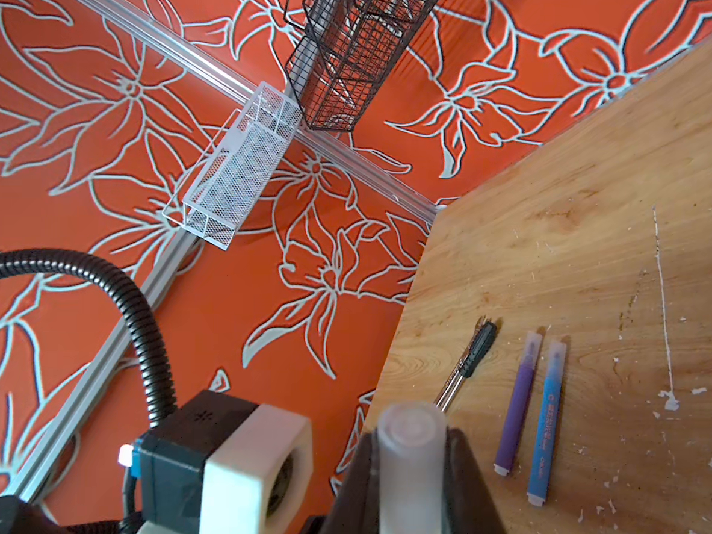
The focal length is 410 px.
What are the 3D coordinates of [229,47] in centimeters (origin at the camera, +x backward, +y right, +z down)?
(-77.8, -23.9, -39.6)

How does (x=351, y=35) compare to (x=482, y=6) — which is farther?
(x=351, y=35)

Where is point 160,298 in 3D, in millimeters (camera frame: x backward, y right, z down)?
(-744, -320, 44)

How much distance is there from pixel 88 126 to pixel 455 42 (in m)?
0.65

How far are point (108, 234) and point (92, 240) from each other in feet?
0.07

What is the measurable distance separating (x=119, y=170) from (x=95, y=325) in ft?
0.82

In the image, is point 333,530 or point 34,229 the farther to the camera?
point 34,229

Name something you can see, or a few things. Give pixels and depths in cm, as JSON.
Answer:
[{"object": "translucent pen cap", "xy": [408, 489], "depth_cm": 8.7}]

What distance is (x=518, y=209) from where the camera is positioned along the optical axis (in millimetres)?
585

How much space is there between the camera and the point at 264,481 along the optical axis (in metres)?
0.13

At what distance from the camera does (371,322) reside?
0.87 metres

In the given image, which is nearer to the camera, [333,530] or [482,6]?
[333,530]

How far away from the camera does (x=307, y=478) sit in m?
0.16

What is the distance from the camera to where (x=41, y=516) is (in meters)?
0.19

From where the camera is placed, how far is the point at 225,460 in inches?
5.38

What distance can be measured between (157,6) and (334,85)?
1.198 feet

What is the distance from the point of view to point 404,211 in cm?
94.7

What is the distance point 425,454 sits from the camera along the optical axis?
8.6 centimetres
